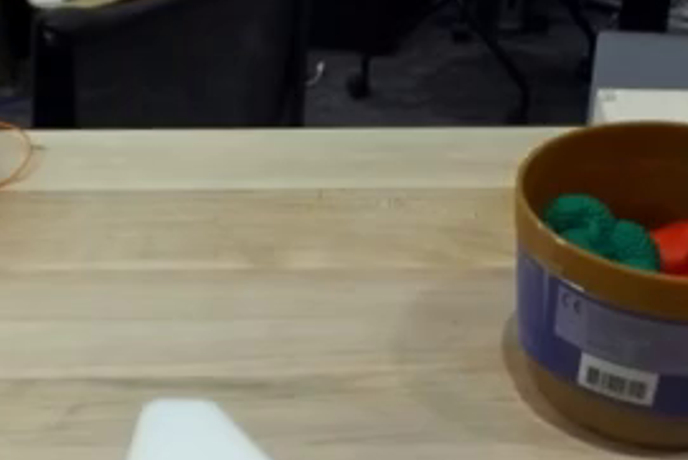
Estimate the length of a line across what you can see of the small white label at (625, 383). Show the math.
Actual size: about 3.0 cm
Opposite edges: (579, 370), (652, 391)
Size in the image = sqrt((652 - 579)^2 + (391 - 370)^2) = 76 px
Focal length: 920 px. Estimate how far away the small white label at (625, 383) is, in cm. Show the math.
Depth = focal length * actual size / size in the image = 920 * 3.0 / 76 = 36.3 cm
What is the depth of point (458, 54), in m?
2.979
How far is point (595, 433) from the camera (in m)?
0.416
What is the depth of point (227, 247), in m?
0.540
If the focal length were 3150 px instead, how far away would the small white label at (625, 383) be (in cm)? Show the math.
Depth = focal length * actual size / size in the image = 3150 * 3.0 / 76 = 124.3 cm
